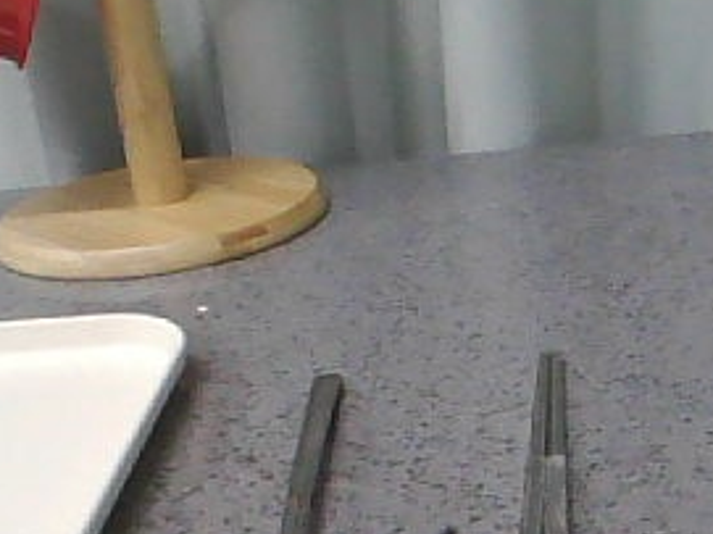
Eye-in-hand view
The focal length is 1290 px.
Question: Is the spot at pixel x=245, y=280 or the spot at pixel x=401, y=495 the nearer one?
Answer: spot at pixel x=401, y=495

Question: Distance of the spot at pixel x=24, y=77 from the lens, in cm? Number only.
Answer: 68.0

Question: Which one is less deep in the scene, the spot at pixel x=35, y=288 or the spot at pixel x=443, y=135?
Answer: spot at pixel x=35, y=288

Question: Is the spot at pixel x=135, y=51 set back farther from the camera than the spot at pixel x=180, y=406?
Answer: Yes.

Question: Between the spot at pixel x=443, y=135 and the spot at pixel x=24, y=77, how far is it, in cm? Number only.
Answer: 21.7

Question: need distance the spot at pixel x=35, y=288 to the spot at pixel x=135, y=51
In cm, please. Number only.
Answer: 11.1

